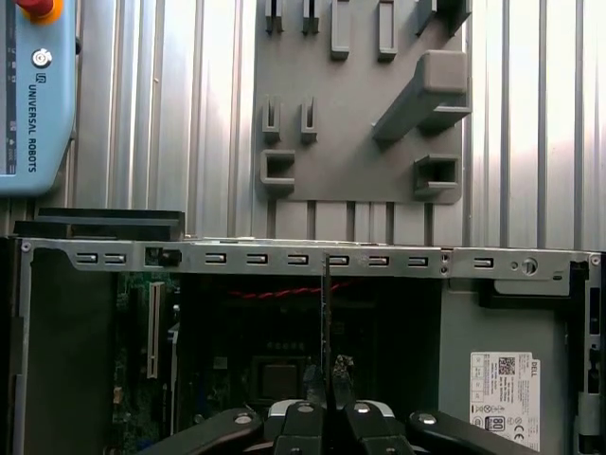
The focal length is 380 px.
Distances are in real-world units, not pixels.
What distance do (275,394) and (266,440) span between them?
0.863 feet

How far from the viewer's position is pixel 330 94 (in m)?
0.370

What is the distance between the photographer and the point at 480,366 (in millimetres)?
220

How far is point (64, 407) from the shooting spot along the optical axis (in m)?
0.278

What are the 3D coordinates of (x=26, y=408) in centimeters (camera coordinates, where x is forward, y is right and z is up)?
(20.6, -15.2, -9.7)

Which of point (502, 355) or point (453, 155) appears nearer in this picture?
point (502, 355)

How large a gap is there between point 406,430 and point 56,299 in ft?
0.859

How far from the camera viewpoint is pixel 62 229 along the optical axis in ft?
0.705

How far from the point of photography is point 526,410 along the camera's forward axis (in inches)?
8.68

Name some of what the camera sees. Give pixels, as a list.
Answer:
- stick (327, 314)

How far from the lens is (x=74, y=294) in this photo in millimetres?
292

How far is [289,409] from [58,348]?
0.234 metres

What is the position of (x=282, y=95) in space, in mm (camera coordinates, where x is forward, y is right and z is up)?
(369, -19, 135)

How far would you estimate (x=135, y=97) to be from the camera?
0.370m

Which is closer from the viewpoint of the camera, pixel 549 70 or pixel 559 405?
pixel 559 405

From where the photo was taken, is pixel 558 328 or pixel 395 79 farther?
pixel 395 79

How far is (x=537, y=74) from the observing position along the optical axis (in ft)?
1.263

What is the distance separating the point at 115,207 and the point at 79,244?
0.184m
